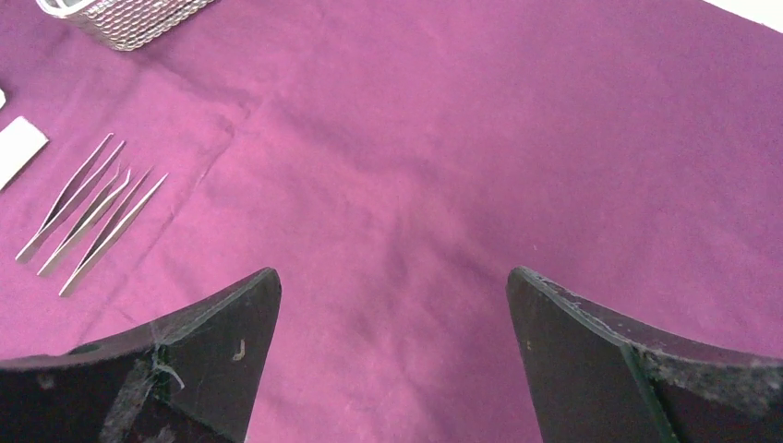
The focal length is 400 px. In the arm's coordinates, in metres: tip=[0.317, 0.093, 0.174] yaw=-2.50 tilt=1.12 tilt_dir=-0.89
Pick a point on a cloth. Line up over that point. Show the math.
Cloth: at (406, 145)
Spot straight below the gripper: (414, 301)
Gap right in the picture ≈ -0.005 m
Gap up in the picture ≈ 0.131 m
Picture right, in the arm's axes = (cos(yaw), sin(yaw)) = (cos(-2.50), sin(-2.50)) = (-0.801, -0.598)
Picture up, in the arm's axes = (-sin(yaw), cos(yaw)) = (0.598, -0.801)
Move = gap right × picture right + gap up × picture up = -0.005 × (-0.801, -0.598) + 0.131 × (0.598, -0.801) = (0.082, -0.102) m
New position = tip + move = (0.317, 0.093) + (0.082, -0.102) = (0.399, -0.009) m
Distance to move = √(0.082² + (-0.102)²) = 0.131 m
Lined up before moving (within 0.02 m)? 0.131 ≥ 0.02, so no
